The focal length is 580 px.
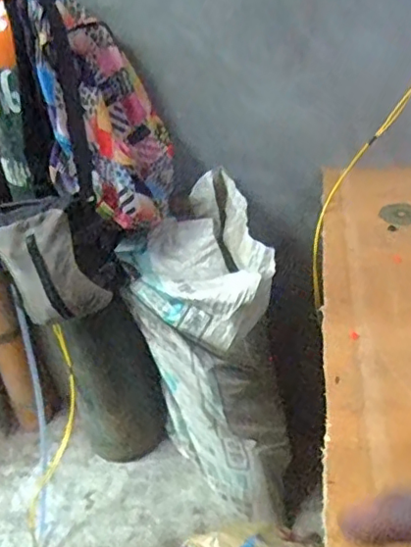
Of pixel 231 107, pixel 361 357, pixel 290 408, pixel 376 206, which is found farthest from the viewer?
pixel 290 408

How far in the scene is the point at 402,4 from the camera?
1148 mm

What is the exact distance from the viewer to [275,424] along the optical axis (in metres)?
1.454

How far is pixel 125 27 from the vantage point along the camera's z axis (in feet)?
4.060

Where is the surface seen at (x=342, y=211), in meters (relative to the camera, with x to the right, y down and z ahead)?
(0.279, -0.127, 1.161)

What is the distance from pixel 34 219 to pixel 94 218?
0.115m

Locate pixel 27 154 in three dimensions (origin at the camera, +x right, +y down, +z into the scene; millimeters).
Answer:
(-358, -241, 1185)

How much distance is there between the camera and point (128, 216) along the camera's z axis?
122.2cm

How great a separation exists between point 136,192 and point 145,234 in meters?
0.117

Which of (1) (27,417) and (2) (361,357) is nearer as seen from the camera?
(2) (361,357)

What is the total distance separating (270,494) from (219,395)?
31.8cm

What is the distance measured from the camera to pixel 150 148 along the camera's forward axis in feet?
4.142

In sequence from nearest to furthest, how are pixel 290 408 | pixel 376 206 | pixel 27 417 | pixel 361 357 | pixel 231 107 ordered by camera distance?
1. pixel 361 357
2. pixel 376 206
3. pixel 231 107
4. pixel 290 408
5. pixel 27 417

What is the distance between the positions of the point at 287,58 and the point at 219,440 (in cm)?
89.5

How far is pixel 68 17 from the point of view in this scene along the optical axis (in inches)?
43.16

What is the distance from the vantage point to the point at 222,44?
1.231m

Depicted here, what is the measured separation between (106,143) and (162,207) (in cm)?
20.1

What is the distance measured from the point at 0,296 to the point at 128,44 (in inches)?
30.04

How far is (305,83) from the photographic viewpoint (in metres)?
1.255

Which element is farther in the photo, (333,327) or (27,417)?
(27,417)

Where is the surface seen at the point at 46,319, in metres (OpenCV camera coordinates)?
(-0.330, 0.094, 1.241)

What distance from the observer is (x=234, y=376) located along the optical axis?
4.541 ft

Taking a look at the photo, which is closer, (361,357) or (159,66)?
(361,357)
